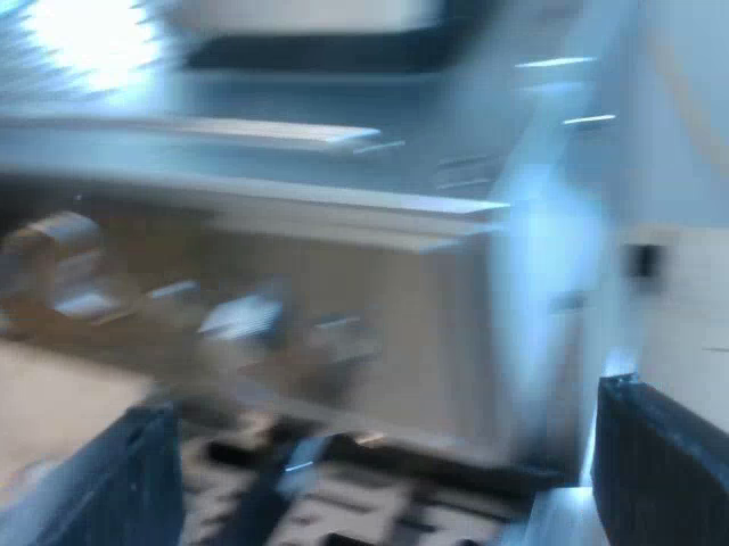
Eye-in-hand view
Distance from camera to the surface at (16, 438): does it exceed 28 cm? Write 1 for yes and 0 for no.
1
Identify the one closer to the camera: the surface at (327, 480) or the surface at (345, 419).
the surface at (345, 419)
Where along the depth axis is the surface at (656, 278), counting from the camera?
57.6 cm
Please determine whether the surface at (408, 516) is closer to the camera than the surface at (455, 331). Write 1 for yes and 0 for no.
0
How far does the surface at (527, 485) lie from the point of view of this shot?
40.1 cm
